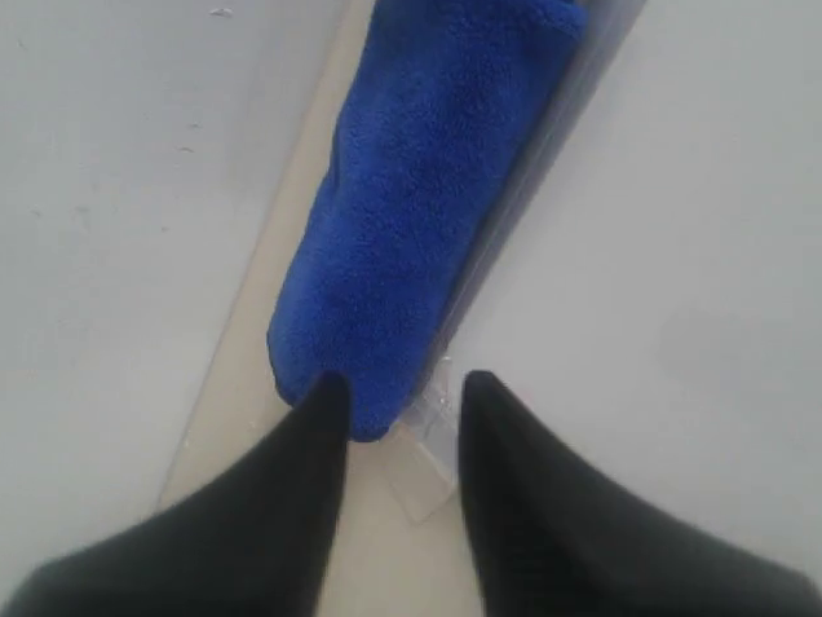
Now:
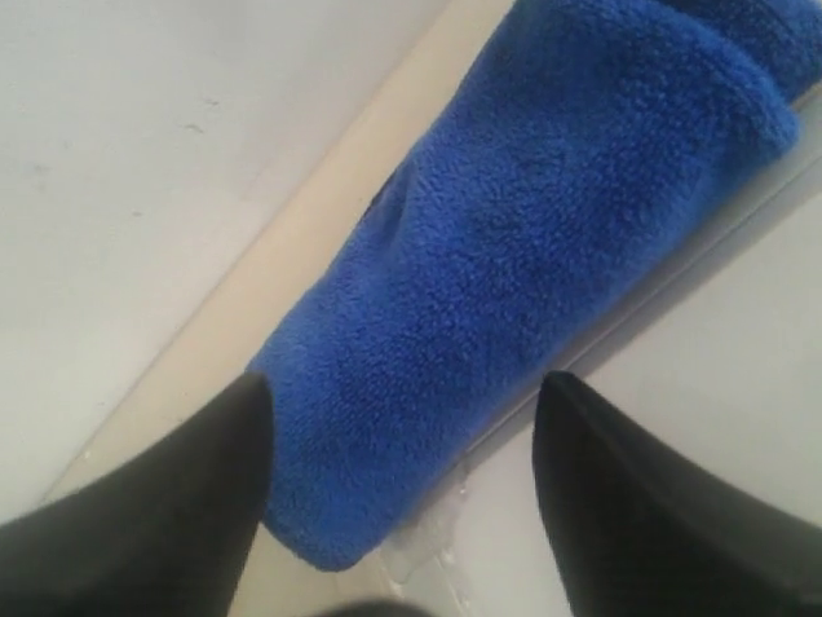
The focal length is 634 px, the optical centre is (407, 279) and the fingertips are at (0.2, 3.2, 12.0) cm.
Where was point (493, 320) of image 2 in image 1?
[408, 213]
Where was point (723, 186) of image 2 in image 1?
[536, 70]
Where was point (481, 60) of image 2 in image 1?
[369, 34]
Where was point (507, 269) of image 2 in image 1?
[407, 174]
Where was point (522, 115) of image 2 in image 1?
[395, 62]
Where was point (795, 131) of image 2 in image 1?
[575, 15]
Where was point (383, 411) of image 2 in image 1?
[359, 305]
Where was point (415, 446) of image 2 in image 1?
[391, 325]
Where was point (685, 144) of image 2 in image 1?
[489, 47]
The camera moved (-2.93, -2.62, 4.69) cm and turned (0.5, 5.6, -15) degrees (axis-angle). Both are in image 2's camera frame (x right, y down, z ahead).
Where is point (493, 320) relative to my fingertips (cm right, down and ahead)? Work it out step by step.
Match in image 1: (408, 213)
Lens distortion: small
Corrected for the turn = (408, 213) rotated by (-0.5, -5.6, 15) degrees = (363, 213)
Parallax in x = 363 - 493 = -130 px
Pixels from centre = 363 - 407 = -44 px
Depth = (focal length * move right - pixels from centre * move ahead) / parallax = (634 * (-2.93) - (-44) * 4.69) / (-130) = (-1857.62 - (-206.36)) / (-130) = -1651.26 / (-130) = 12.7 cm
Right of the camera = (x - centre x) * depth / focal length = (493 - 407) * 12.7 / 634 = 1.7 cm
Down from the camera = (y - centre y) * depth / focal length = (320 - 279) * 12.7 / 634 = 0.8 cm
Offset = (right, down, depth) - fingertips = (1.7, 0.8, 12.7) - (0.2, 3.2, 12.0) = (1.5, -2.4, 0.7) cm
If I closed now, would that point be between the fingertips? no
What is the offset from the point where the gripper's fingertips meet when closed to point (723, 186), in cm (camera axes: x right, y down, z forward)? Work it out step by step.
Match in image 1: (536, 70)
Lens distortion: small
Corrected for the turn = (536, 70) rotated by (-0.5, -5.6, 15) degrees = (521, 112)
Parallax in x = 521 - 723 = -202 px
Pixels from centre = 521 - 407 = 114 px
Depth = (focal length * move right - pixels from centre * move ahead) / parallax = (634 * (-2.93) - 114 * 4.69) / (-202) = (-1857.62 - 534.66) / (-202) = -2392.28 / (-202) = 11.8 cm
Right of the camera = (x - centre x) * depth / focal length = (723 - 407) * 11.8 / 634 = 5.9 cm
Down from the camera = (y - centre y) * depth / focal length = (186 - 279) * 11.8 / 634 = -1.7 cm
Offset = (right, down, depth) - fingertips = (5.9, -1.7, 11.8) - (0.2, 3.2, 12.0) = (5.7, -4.9, -0.2) cm
If I closed now, would that point be between the fingertips? no
